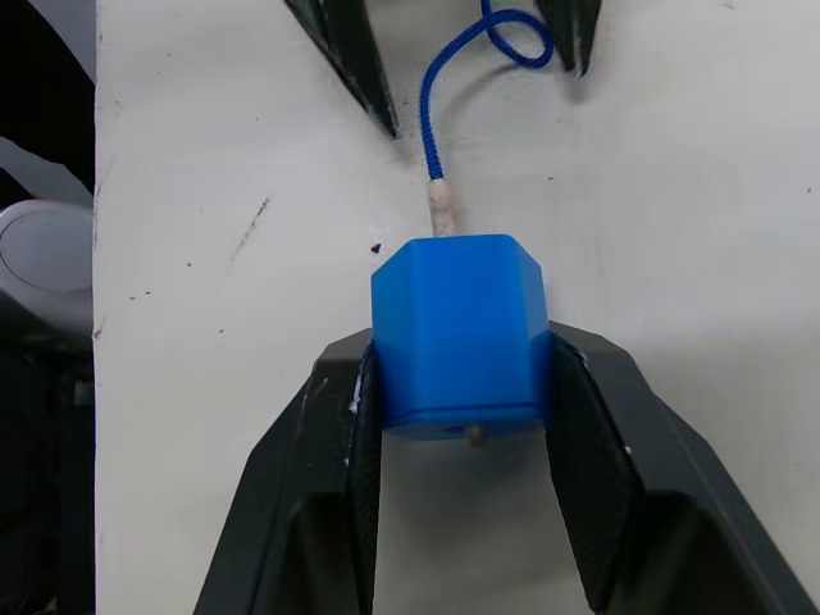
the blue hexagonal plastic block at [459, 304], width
3.0 cm

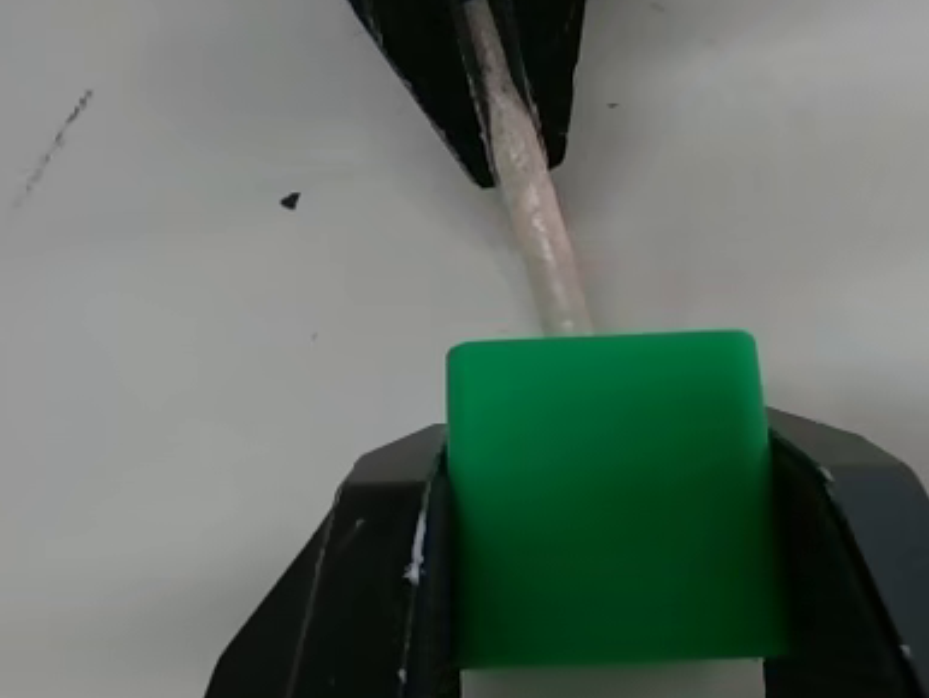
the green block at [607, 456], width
2.6 cm

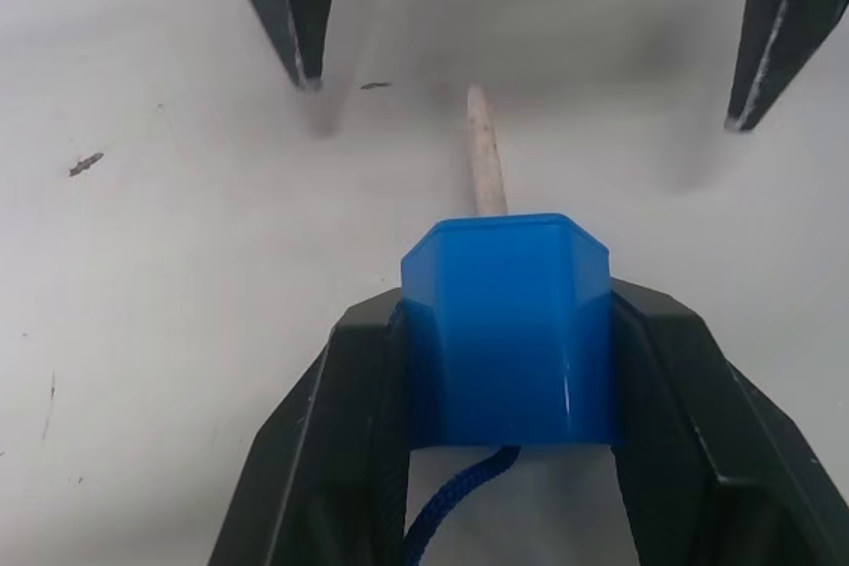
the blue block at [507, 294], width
2.8 cm

